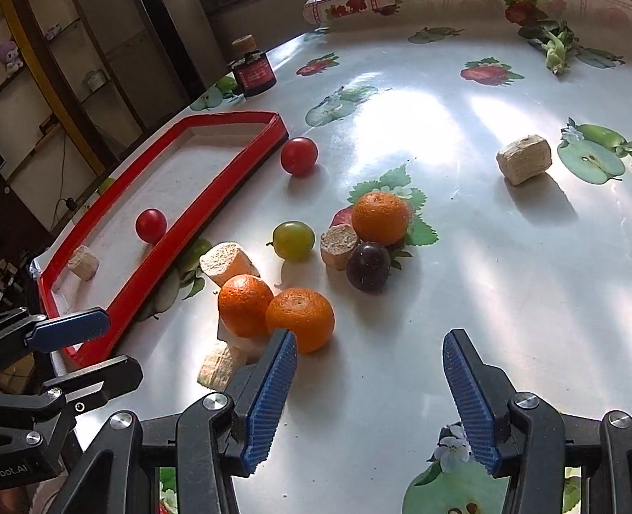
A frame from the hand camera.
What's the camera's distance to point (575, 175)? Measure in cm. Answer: Estimated at 18.8 cm.
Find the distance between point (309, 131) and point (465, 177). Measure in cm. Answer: approx 17.7 cm
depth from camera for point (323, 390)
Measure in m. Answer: About 0.168 m from the camera.
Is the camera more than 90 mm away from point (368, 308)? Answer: yes
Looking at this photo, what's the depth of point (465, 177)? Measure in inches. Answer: Around 8.8 in.
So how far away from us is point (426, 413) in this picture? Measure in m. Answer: Estimated at 0.142 m.
